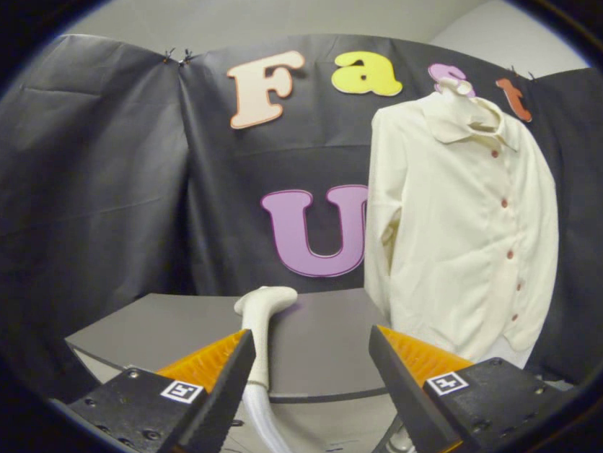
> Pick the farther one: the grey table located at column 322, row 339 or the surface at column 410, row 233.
the surface at column 410, row 233
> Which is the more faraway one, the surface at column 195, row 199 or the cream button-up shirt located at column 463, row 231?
the surface at column 195, row 199
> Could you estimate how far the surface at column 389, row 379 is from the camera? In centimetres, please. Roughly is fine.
about 9cm
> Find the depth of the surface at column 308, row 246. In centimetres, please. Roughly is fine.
about 66cm
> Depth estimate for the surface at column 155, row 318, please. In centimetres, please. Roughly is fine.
about 35cm
